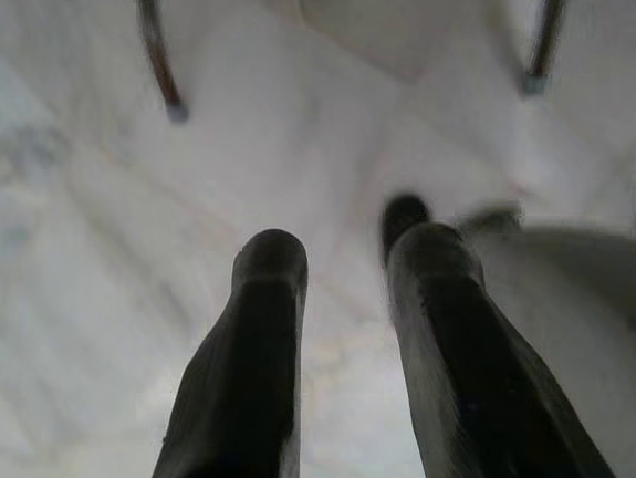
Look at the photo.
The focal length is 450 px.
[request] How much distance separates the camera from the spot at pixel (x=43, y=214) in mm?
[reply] 657 millimeters
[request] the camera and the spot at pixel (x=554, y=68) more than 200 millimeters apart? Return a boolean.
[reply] True
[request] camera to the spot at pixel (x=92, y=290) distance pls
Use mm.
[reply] 667 millimeters
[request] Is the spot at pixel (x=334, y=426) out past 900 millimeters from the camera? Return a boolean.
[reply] False
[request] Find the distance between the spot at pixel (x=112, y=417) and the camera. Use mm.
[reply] 701 millimeters
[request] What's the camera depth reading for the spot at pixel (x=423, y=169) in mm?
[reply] 590 millimeters
